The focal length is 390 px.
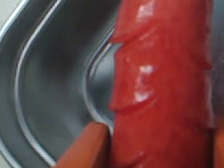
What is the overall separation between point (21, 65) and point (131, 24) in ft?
0.26

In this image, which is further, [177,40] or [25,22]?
[25,22]

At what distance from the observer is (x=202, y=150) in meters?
0.10

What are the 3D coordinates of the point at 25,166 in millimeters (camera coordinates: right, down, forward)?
(-31, 30, 155)

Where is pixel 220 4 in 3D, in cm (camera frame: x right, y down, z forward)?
(5.4, -4.0, 19.2)

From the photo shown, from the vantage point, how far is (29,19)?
0.16 metres

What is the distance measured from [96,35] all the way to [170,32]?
106 millimetres

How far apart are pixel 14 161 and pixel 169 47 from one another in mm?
81

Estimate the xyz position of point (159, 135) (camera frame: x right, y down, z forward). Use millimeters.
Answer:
(12, 13, 98)

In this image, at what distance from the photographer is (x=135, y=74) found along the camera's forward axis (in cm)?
10.2

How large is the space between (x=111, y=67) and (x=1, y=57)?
0.202 feet

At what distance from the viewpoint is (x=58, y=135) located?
180 millimetres

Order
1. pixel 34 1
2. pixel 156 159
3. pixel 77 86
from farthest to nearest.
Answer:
pixel 77 86, pixel 34 1, pixel 156 159

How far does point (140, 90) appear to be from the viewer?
10.1 cm

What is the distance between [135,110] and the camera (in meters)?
0.10

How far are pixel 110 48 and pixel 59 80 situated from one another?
0.101 feet

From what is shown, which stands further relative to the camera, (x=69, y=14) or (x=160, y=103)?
(x=69, y=14)

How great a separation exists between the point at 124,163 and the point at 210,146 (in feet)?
0.08

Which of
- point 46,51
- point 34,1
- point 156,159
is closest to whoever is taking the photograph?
point 156,159

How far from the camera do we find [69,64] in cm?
20.1

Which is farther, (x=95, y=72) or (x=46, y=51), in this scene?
(x=95, y=72)

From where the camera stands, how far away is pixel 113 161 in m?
0.10

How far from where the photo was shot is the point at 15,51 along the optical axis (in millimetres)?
168
